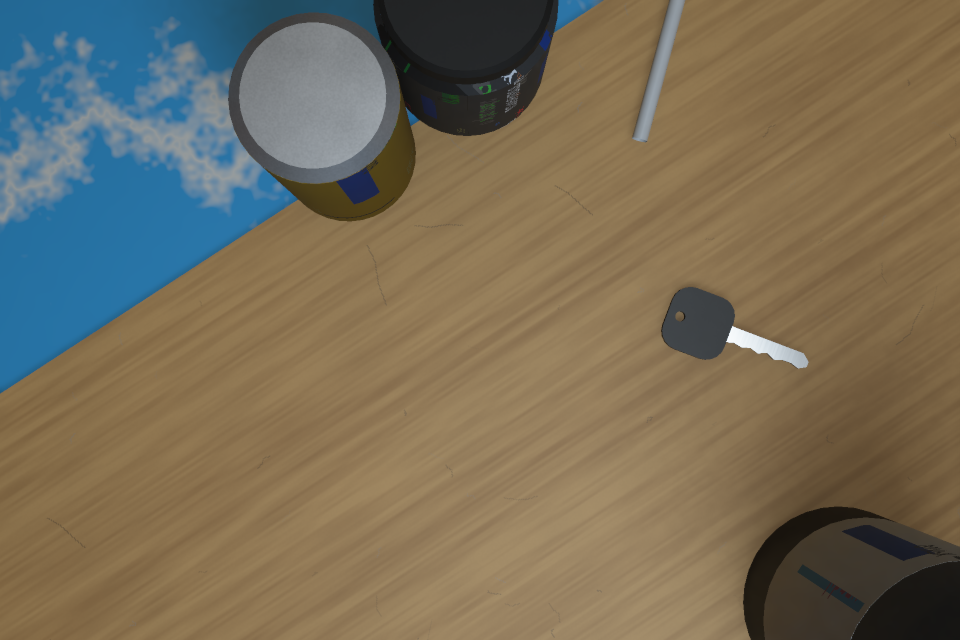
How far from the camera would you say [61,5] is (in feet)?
1.891

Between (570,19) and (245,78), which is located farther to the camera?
(570,19)

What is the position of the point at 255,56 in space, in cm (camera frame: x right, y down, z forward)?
(-6.9, -8.1, 44.0)

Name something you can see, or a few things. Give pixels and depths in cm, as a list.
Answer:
- can (324, 115): 44.0 cm

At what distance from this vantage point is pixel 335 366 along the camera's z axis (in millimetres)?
572

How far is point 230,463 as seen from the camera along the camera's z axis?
1.871 feet

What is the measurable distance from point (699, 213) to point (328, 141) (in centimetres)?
19.0

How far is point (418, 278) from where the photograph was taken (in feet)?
1.879

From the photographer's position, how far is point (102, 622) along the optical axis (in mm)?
569

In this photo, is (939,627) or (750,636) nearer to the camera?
(939,627)

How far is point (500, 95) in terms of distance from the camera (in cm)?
49.3

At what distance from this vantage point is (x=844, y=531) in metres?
0.510

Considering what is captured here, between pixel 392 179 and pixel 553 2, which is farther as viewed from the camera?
pixel 392 179

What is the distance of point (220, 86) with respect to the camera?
1.890ft

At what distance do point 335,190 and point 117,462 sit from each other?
174 mm

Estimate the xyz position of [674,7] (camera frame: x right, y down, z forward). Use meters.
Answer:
(0.077, -0.124, 0.570)

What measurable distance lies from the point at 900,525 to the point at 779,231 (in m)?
0.128

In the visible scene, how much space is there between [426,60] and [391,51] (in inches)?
0.92
